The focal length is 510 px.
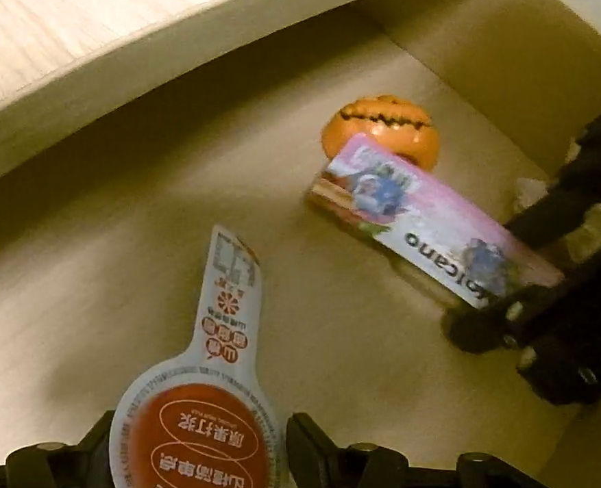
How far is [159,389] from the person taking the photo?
0.377 ft

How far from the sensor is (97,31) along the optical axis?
0.093 m

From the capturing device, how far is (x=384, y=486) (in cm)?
8.5

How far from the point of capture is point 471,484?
83 mm

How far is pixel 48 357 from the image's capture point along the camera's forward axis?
0.551 ft

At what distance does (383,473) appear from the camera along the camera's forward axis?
90 millimetres

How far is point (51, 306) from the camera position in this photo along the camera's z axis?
177 mm

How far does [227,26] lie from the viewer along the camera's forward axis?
0.115 meters

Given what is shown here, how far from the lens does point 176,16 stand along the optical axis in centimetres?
10.0
